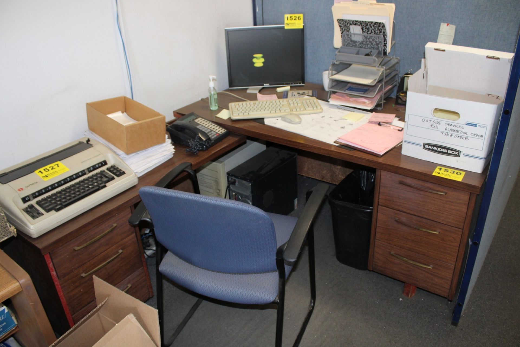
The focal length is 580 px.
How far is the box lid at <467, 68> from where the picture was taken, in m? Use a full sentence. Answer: The estimated depth of the box lid at <467, 68> from the camera is 2.12 m.
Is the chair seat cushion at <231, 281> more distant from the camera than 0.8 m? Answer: Yes.
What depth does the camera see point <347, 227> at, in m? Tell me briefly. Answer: The picture puts point <347, 227> at a depth of 2.56 m.
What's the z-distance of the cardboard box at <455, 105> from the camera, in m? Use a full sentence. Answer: Looking through the camera, the cardboard box at <455, 105> is about 2.08 m away.
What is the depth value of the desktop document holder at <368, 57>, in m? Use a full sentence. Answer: The desktop document holder at <368, 57> sits 2.59 m from the camera.
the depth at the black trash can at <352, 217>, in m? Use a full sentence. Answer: From where the picture was taken, the black trash can at <352, 217> is about 2.52 m away.
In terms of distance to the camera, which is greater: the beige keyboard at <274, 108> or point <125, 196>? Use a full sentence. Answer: When the beige keyboard at <274, 108> and point <125, 196> are compared by camera distance, the farther is the beige keyboard at <274, 108>.
